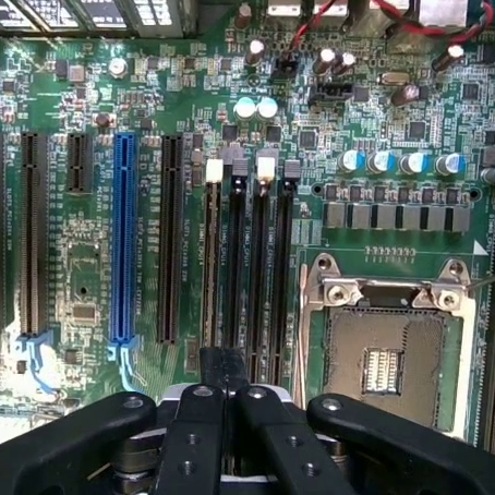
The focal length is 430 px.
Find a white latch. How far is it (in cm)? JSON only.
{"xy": [215, 171], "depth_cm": 17.1}
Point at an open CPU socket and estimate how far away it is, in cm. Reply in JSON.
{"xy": [388, 354], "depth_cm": 18.8}
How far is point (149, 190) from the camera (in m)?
0.19
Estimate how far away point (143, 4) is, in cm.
15.4
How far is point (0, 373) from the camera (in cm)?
20.0
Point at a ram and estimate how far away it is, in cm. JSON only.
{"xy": [213, 260], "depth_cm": 18.6}
